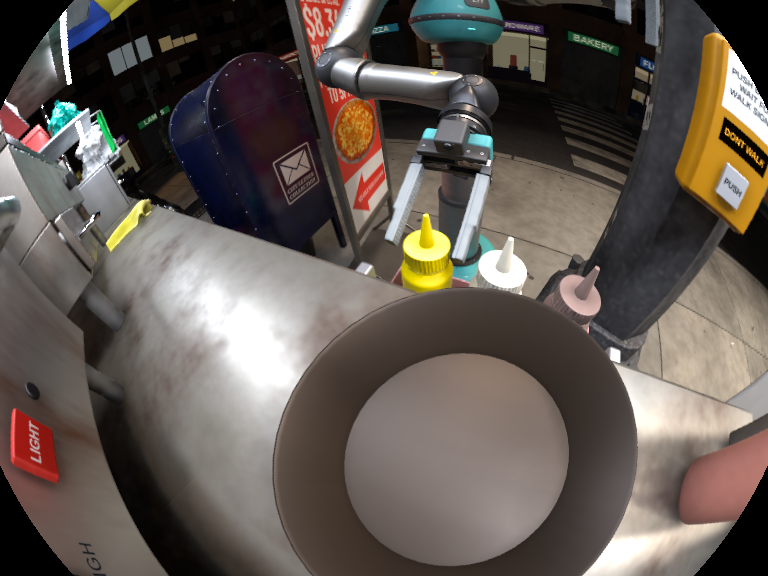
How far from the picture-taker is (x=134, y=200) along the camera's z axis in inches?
29.11

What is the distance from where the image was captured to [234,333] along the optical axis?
192 millimetres

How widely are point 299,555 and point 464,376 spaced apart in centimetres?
13.4

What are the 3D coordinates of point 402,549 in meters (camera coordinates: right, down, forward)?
(0.010, 0.138, 0.083)

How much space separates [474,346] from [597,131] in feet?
23.58

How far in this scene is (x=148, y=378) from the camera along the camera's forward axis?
0.17 meters

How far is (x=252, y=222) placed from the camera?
101.9 cm

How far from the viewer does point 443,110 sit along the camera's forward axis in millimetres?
249

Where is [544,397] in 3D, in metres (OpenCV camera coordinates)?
(0.098, 0.067, 0.125)

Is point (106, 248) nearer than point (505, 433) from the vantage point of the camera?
No

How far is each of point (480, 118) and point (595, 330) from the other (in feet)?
1.72

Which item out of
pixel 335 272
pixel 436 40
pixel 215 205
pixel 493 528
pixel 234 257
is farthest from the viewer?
pixel 215 205

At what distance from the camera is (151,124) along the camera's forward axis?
31.353ft

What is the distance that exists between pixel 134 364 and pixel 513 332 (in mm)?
367

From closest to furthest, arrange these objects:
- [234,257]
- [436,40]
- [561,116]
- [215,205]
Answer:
[234,257]
[436,40]
[215,205]
[561,116]

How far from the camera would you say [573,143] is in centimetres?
301.4

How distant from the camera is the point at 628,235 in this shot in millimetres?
317

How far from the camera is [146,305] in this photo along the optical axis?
0.779ft

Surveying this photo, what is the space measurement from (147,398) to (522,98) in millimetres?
9521

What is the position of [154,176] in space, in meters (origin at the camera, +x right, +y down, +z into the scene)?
(-9.525, -4.628, 6.792)

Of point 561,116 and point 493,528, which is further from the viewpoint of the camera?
point 561,116

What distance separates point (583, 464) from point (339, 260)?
158.5 cm

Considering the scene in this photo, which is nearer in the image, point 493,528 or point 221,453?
point 493,528
